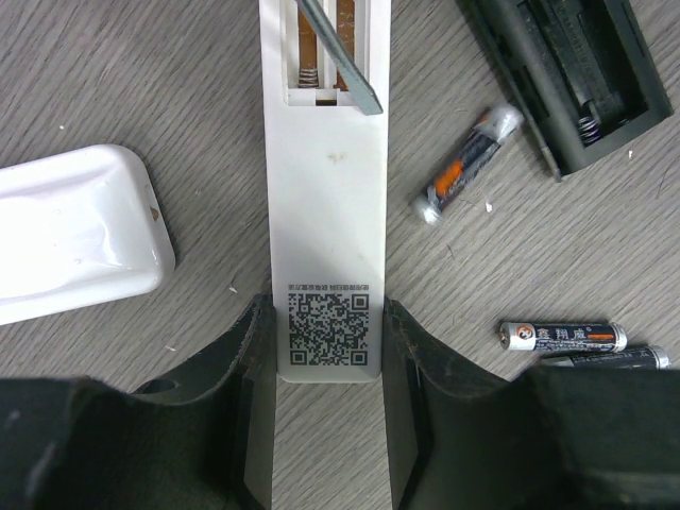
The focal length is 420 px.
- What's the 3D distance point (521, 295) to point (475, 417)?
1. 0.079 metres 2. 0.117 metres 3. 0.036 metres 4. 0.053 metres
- 2
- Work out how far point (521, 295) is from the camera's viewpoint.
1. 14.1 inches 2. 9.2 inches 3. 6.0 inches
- 3
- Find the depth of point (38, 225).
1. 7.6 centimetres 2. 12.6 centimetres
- 2
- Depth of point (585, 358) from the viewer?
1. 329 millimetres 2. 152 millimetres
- 2
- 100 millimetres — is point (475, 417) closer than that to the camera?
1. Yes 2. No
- 1
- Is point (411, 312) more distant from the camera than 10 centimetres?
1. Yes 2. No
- 1
